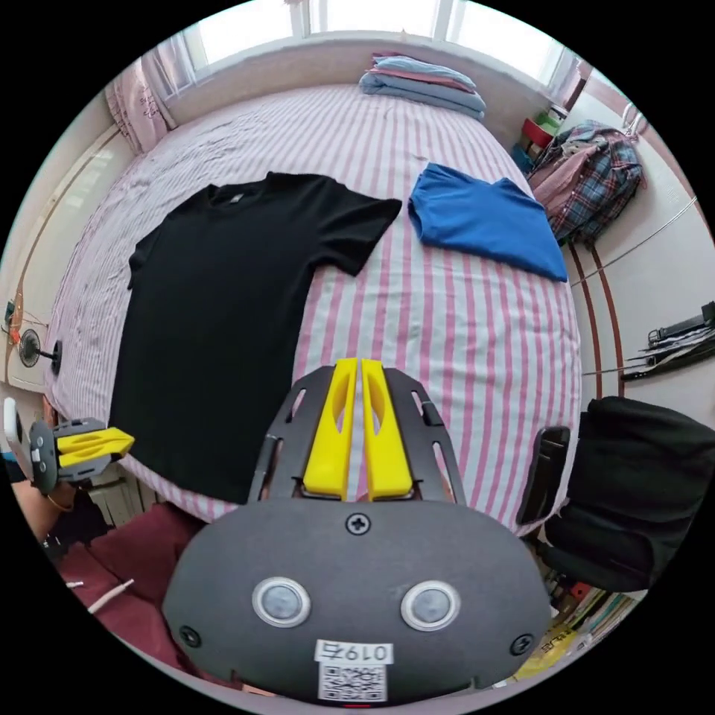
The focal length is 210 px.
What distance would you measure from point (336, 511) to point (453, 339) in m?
0.322

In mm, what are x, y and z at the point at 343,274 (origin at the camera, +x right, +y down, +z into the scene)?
(-30, -155, 347)

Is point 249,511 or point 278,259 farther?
point 278,259

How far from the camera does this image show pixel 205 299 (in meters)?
0.318

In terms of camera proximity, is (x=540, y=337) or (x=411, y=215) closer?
(x=540, y=337)

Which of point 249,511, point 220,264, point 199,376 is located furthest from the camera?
point 220,264

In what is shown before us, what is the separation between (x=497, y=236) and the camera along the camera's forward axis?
329 millimetres

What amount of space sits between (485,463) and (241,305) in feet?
1.613

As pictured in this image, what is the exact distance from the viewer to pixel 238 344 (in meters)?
0.304

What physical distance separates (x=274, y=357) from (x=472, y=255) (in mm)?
405

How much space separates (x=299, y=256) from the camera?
0.349 metres

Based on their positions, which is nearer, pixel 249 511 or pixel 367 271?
pixel 249 511

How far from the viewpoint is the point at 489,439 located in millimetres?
290

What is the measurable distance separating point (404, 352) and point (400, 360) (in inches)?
0.56

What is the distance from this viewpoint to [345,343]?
0.328m

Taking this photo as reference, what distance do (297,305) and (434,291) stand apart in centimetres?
23.5

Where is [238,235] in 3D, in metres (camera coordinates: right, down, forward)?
(-0.266, -0.277, 0.358)

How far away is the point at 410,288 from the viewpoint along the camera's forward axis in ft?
1.096

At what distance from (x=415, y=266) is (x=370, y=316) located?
0.127m

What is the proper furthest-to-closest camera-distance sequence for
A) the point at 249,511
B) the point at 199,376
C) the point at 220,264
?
the point at 220,264 → the point at 199,376 → the point at 249,511

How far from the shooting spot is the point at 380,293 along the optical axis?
33.7cm

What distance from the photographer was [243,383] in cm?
29.5

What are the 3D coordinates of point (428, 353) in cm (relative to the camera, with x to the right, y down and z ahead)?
(10.6, -1.5, 31.5)
